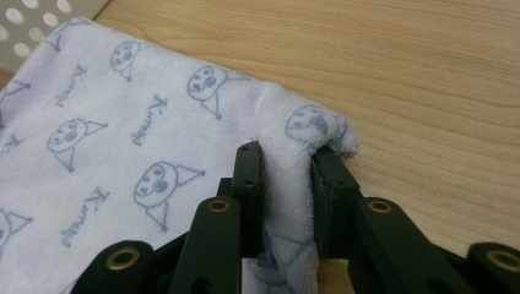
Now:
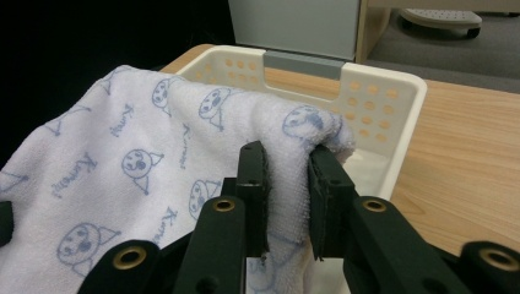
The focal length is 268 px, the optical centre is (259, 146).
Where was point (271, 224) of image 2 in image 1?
moved
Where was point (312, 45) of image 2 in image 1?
out of view
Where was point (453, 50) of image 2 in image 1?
out of view
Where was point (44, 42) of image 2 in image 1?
out of view
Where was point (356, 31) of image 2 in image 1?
out of view
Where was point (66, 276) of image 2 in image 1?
out of view
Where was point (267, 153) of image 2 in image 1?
moved
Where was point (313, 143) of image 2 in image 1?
moved
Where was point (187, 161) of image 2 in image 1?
moved
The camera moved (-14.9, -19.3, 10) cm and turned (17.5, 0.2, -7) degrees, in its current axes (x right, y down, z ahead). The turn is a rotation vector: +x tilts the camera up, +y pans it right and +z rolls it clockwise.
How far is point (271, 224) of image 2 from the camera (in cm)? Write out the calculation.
Match in image 1: it moved, so can't triangulate
Depth by eye ~ 8.9 cm
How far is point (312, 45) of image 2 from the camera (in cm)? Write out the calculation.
Match in image 1: out of view, so can't triangulate
Depth by eye ~ 137.4 cm
